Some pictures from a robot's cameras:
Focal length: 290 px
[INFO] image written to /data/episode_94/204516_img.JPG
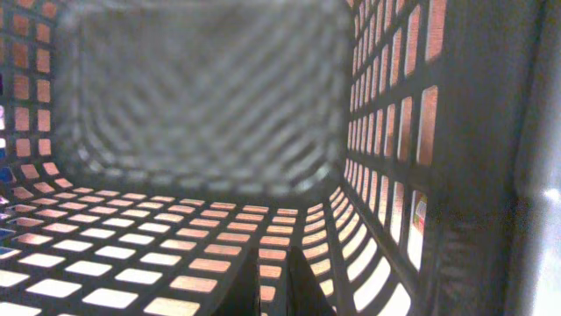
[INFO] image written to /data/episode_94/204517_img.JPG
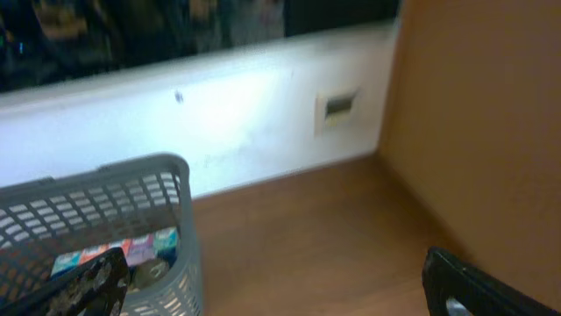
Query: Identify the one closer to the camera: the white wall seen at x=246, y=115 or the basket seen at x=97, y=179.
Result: the basket
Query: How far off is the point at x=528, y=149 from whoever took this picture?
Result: around 18.8 inches
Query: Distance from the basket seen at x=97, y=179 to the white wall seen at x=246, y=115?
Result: around 14.0 inches
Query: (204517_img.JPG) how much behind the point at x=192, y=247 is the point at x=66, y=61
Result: around 5.6 inches
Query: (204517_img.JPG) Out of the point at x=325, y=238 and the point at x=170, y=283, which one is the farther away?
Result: the point at x=325, y=238
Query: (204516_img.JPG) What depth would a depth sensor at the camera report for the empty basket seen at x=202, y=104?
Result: around 13.8 inches
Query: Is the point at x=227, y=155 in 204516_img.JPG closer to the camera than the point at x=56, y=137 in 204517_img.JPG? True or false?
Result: true
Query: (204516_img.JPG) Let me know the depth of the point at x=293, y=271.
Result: around 2.9 inches
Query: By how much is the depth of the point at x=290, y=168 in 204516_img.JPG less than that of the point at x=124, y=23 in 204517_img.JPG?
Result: 8.4 inches
